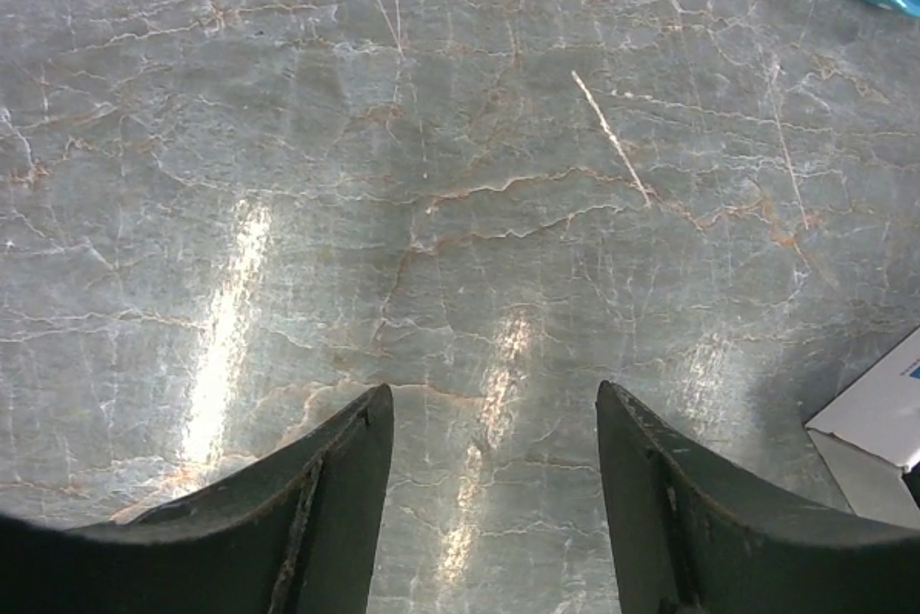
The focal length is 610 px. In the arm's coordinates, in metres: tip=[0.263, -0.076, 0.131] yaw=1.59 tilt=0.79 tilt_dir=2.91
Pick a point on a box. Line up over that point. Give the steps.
Box: pixel (900, 437)
Where the gripper would land: (431, 335)
Offset right in the image: about 0.209 m
Offset up in the image: about -0.049 m
Image right, in the arm's axes = (cos(yaw), sin(yaw)) = (cos(1.59), sin(1.59)) = (-0.019, 1.000)
Image up, in the arm's axes = (-sin(yaw), cos(yaw)) = (-1.000, -0.019)
Move = offset right * image right + offset up * image up = 0.209 * (-0.019, 1.000) + (-0.049) * (-1.000, -0.019) = (0.045, 0.210) m
Target = tip + move = (0.263, -0.076) + (0.045, 0.210) = (0.308, 0.134) m
Length of the move = sqrt(0.045^2 + 0.210^2) = 0.215 m
Already lined up (within 0.02 m)? 0.215 >= 0.02, so no
